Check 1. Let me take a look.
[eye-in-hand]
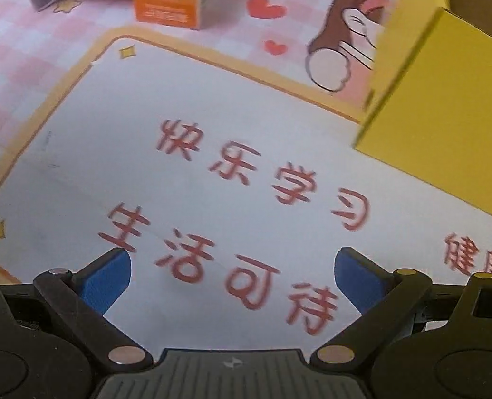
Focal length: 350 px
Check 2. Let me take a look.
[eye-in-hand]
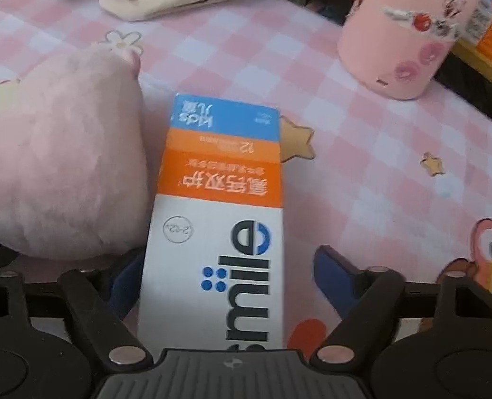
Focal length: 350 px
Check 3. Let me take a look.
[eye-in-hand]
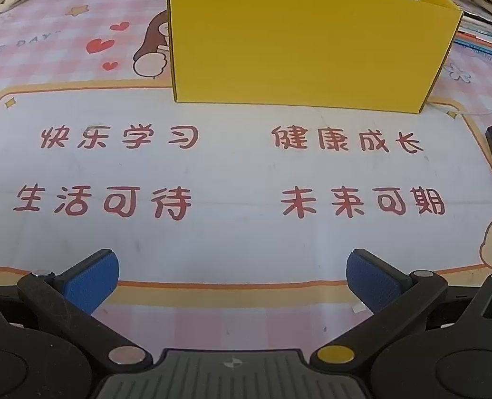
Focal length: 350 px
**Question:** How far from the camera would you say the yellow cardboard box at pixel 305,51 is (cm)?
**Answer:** Approximately 25.8 centimetres

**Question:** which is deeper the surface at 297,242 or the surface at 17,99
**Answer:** The surface at 17,99

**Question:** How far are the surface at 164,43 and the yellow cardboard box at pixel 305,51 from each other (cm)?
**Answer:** Approximately 17.6 centimetres

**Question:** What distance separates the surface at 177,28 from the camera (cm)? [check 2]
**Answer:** Approximately 24.7 centimetres

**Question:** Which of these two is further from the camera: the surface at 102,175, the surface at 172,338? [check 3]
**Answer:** The surface at 102,175

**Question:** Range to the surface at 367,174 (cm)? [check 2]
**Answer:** Approximately 21.3 centimetres

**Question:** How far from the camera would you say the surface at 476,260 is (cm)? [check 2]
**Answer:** Approximately 19.9 centimetres

